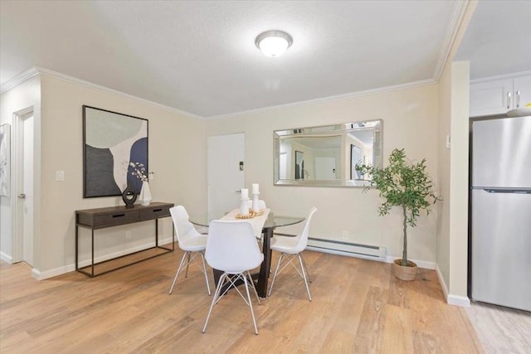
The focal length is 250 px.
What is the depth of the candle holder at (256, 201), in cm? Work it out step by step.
Opposite edges: (255, 193), (255, 212)
Real size ~ 21.6 cm
Apparent size = 212 - 193 = 19 px
Distance = focal length * real size / apparent size = 250 * 21.6 / 19 = 284.2 cm
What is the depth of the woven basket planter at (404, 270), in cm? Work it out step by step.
Opposite edges: (392, 268), (417, 268)
Real size ~ 27.5 cm
Apparent size = 417 - 392 = 25 px
Distance = focal length * real size / apparent size = 250 * 27.5 / 25 = 275.0 cm
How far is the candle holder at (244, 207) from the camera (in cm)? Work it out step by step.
Opposite edges: (244, 198), (244, 216)
Real size ~ 18.1 cm
Apparent size = 216 - 198 = 18 px
Distance = focal length * real size / apparent size = 250 * 18.1 / 18 = 251.4 cm
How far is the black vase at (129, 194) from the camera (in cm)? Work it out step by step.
Opposite edges: (129, 183), (129, 207)
Real size ~ 33.2 cm
Apparent size = 207 - 183 = 24 px
Distance = focal length * real size / apparent size = 250 * 33.2 / 24 = 345.8 cm
